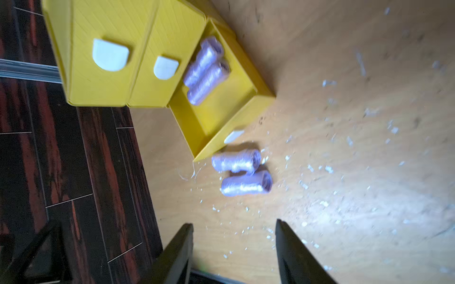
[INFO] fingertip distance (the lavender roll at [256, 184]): 18.1 cm
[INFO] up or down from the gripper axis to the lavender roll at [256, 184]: down
